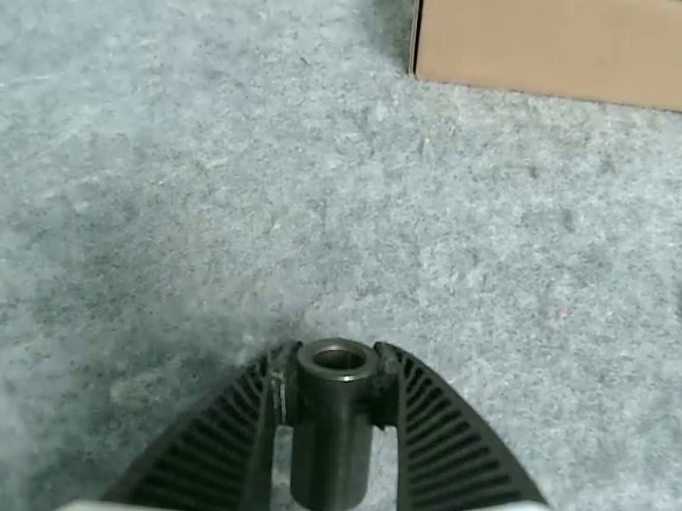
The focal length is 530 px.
### So how far away from us is the dark sleeve at (331, 425) in this picture (metres)?
0.110 metres.

### does the camera sit more than 0.11 metres from pixel (119, 18)
Yes.

### Is pixel (28, 215) at less than 0.4 metres from the camera?
Yes.

### How far does the camera sit from pixel (311, 405) (metres)?
0.110 metres.

### Pick the nearer of pixel (85, 258) and pixel (374, 387).
Pixel (374, 387).

### Say whether pixel (454, 345) is located less than 0.1 metres from the camera that shot this.
No.

### What's the distance from my viewpoint to pixel (116, 361) (metres)?
0.174 metres.

